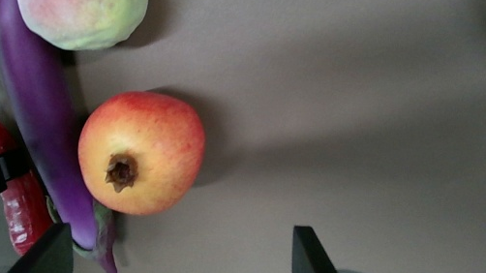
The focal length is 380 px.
Prompt: To shift a zoomed-in viewing window from the red chili pepper at (26, 211) over to the fruit at (142, 138), would the window move right or left?
Response: Right.

Prompt: Suppose the fruit at (142, 138) is to be moved into the red chili pepper at (26, 211)'s column of the photo. Is the needed shift toward the right?
Response: No.

